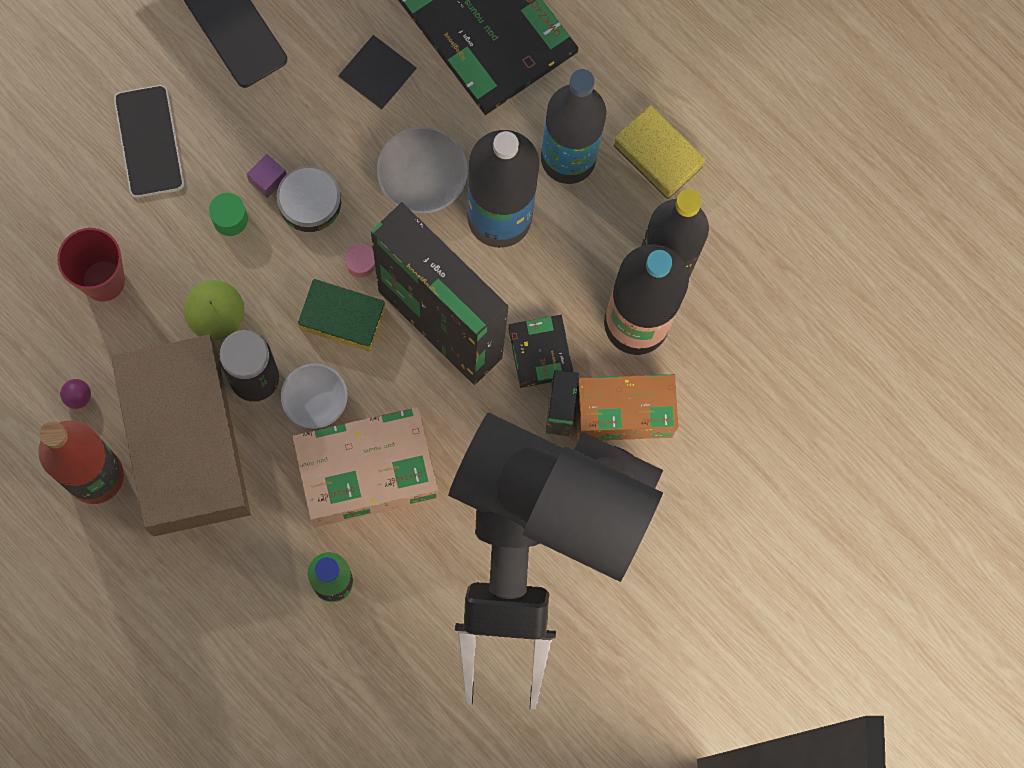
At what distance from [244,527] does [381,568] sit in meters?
0.19

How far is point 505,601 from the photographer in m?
2.32

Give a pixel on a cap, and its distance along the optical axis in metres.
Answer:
[360,260], 2.782 metres

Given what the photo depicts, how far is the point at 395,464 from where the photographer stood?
105.47 inches

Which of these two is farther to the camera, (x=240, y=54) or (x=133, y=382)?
(x=240, y=54)

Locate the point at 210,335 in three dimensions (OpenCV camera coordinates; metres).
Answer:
(-0.394, -0.063, 2.729)

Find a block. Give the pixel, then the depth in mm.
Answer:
[266, 175], 2791 mm

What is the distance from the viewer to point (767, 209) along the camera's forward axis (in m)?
2.84

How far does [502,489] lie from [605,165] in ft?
2.42

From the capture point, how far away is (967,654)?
272.3cm

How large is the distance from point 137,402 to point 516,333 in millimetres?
503

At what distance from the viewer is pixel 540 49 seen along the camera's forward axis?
2.85m

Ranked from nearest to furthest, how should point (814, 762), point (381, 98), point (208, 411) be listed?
point (814, 762), point (208, 411), point (381, 98)

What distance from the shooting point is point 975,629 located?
2.73 metres

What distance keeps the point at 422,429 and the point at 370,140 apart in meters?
0.43

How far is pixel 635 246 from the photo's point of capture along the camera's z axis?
9.263 ft

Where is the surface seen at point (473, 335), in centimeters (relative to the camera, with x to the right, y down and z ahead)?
(-4.6, -5.8, 250.9)

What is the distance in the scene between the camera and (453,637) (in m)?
2.71

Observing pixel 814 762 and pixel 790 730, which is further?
pixel 790 730
